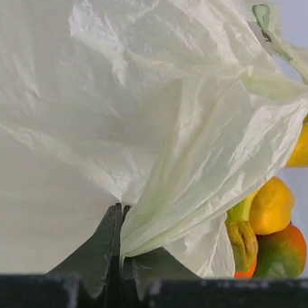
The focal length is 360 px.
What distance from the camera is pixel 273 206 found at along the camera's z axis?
1.338 ft

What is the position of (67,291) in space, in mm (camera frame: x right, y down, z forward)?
(-9, 14, 35)

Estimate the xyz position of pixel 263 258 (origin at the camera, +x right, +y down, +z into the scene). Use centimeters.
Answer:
(12.7, 12.2, 42.3)

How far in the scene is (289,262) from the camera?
0.423 metres

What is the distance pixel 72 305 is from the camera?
0.036m

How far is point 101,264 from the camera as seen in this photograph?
0.085m

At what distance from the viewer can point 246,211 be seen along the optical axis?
391 mm

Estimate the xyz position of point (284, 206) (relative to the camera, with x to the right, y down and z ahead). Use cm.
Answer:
(15.0, 6.1, 42.6)

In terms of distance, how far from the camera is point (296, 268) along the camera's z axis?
426mm

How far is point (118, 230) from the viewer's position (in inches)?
4.52

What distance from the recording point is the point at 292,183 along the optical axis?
1.791 feet

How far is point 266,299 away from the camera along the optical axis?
0.034m

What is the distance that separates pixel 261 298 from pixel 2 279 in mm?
25
